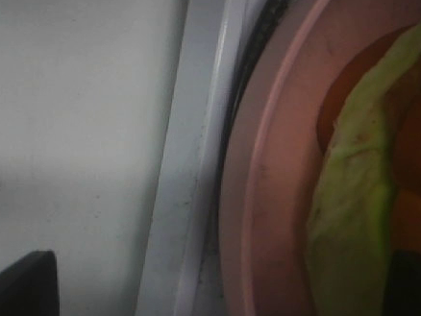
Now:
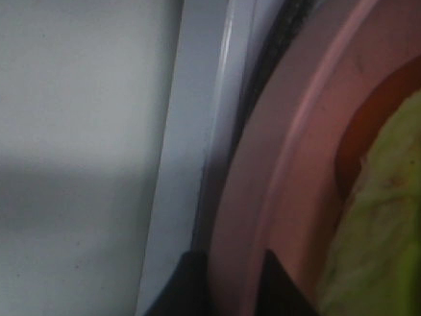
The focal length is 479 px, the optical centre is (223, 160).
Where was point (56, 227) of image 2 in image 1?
[76, 182]
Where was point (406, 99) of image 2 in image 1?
[363, 75]
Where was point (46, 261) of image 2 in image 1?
[68, 211]
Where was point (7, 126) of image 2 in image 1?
[38, 96]
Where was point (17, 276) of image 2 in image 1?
[45, 221]
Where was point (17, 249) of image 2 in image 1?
[45, 199]
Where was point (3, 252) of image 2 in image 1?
[33, 200]
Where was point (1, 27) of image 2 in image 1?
[35, 14]
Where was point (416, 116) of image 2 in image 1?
[371, 89]
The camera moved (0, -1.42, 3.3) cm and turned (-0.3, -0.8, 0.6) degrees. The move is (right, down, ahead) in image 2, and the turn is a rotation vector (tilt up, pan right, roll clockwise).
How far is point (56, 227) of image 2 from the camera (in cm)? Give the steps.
Match in image 1: (76, 182)
Lens distortion: small
Corrected for the turn = (76, 182) rotated by (0.3, 0.8, -0.6) degrees = (84, 181)
Shift in y = 181 - 227 = -46 px
Pixels from centre = 181 - 160 = 21 px
Depth = (focal length * move down - pixels from centre * move ahead) / shift = (479 * (-1.42) - 21 * 3.3) / (-46) = (-680.18 - 69.3) / (-46) = -749.48 / (-46) = 16.3 cm
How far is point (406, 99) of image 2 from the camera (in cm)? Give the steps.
Match in image 1: (363, 75)
Lens distortion: small
Corrected for the turn = (363, 75) rotated by (0.3, 0.8, -0.6) degrees = (370, 71)
Shift in x = 370 - 406 = -36 px
Pixels from centre = 370 - 223 = 147 px
Depth = (focal length * move right - pixels from centre * move ahead) / shift = (479 * 0 - 147 * 3.3) / (-36) = (0 - 485.1) / (-36) = -485.1 / (-36) = 13.5 cm
